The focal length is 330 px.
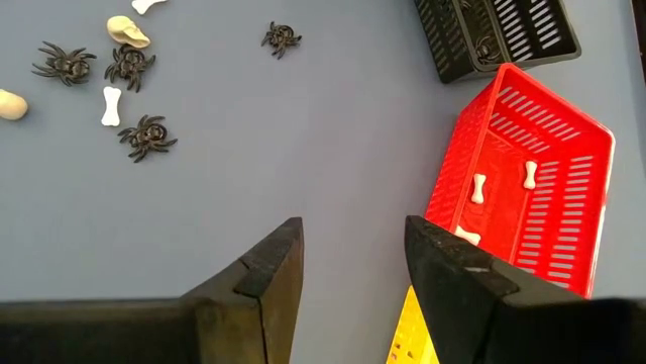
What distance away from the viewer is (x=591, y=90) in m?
0.34

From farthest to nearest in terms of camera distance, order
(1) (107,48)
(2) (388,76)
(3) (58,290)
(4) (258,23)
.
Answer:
1. (2) (388,76)
2. (4) (258,23)
3. (1) (107,48)
4. (3) (58,290)

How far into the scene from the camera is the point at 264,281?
0.212ft

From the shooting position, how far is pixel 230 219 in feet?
0.71

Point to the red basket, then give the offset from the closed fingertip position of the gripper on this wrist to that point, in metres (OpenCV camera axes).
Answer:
(525, 192), offset (0.168, -0.008, 0.177)

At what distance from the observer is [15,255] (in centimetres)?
18.0

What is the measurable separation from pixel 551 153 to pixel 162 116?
1.028 feet

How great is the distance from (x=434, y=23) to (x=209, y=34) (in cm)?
17.8

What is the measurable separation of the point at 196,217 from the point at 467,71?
220mm

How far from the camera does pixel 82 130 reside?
0.660ft

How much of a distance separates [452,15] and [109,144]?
25.3 cm

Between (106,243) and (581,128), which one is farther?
(581,128)

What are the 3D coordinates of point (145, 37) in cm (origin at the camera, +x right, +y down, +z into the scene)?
(-11.6, -9.4, 21.5)

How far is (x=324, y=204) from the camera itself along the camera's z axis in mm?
236

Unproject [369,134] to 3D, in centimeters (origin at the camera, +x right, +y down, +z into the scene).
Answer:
(3.7, -3.6, 25.7)

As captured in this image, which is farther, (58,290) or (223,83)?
(223,83)

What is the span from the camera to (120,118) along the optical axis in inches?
8.22

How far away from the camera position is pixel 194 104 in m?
0.22
